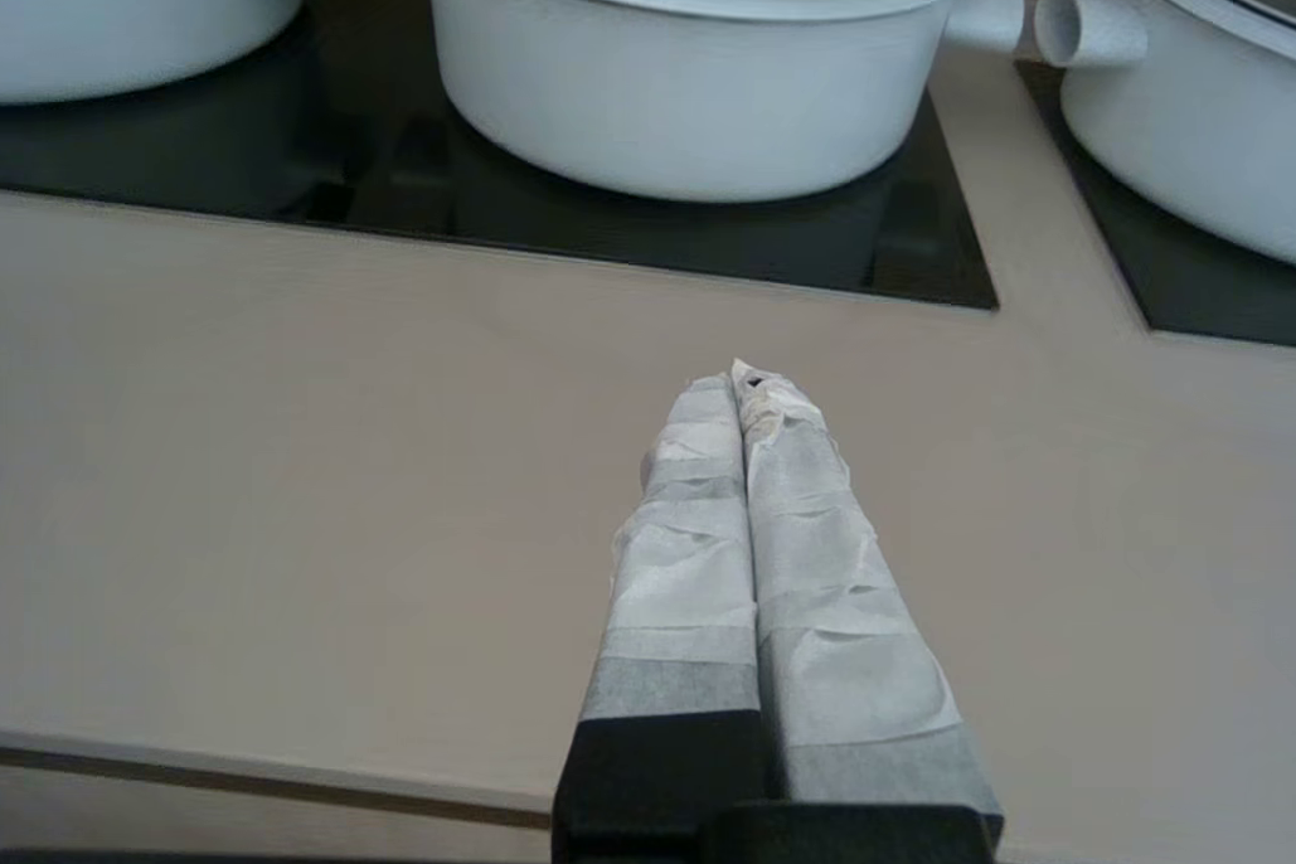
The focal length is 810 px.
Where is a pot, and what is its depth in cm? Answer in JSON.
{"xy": [676, 90], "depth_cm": 39.7}
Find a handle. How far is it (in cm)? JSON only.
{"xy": [1091, 33], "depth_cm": 45.9}
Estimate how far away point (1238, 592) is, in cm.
32.0
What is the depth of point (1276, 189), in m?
0.439
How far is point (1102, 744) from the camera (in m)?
0.274
